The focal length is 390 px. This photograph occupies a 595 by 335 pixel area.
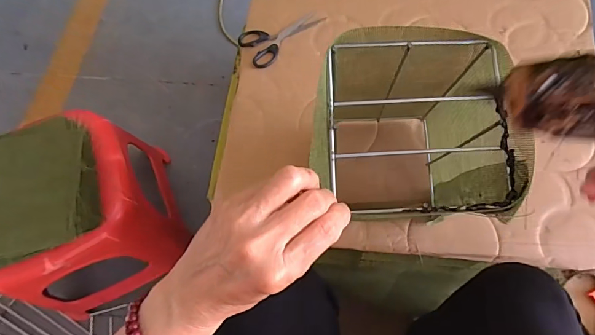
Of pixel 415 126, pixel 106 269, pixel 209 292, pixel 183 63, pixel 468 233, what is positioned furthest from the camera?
pixel 183 63

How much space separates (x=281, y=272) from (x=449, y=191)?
32.0 centimetres

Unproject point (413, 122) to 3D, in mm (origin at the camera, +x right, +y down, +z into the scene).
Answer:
(177, -69, 571)

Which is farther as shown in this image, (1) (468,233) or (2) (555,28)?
(2) (555,28)

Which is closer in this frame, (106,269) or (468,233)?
(468,233)

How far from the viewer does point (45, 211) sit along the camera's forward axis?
0.589 m

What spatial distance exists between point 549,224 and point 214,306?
45.8 centimetres

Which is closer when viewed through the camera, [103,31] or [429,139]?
[429,139]

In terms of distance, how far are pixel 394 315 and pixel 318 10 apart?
0.590 meters

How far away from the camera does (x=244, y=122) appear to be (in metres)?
0.596

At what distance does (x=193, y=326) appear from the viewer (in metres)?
0.279

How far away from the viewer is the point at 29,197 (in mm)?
606

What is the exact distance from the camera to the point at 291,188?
0.249m

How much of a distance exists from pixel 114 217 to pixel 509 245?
584mm

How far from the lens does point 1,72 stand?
112.9cm

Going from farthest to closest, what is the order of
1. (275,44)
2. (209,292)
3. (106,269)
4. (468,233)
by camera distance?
(106,269), (275,44), (468,233), (209,292)

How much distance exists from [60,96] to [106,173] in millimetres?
620

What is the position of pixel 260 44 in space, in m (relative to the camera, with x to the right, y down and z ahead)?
(-0.060, -0.209, 0.654)

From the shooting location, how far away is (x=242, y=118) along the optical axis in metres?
0.600

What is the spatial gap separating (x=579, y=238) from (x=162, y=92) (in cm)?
95.3

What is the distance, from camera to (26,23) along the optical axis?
3.927 ft

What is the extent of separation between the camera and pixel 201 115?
102.3 centimetres

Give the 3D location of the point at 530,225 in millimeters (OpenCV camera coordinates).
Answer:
(314, 78, 500)
